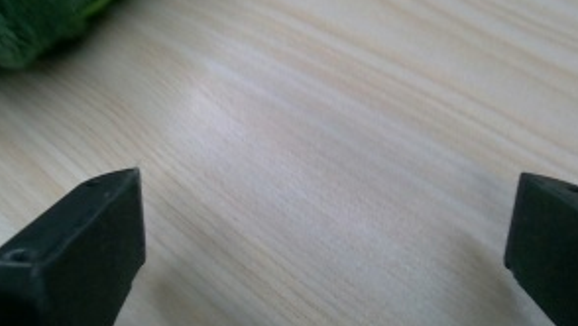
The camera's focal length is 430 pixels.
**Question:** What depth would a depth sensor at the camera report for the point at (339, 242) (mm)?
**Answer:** 109 mm.

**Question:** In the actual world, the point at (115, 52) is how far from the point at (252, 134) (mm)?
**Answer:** 58 mm.

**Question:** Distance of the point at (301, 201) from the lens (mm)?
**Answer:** 115 mm.

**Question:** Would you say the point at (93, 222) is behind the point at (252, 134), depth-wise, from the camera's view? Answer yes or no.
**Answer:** No.

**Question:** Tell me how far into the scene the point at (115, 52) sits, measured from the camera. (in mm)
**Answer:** 140 mm.

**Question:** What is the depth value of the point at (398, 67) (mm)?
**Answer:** 135 mm.

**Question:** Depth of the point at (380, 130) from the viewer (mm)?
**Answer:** 125 mm.

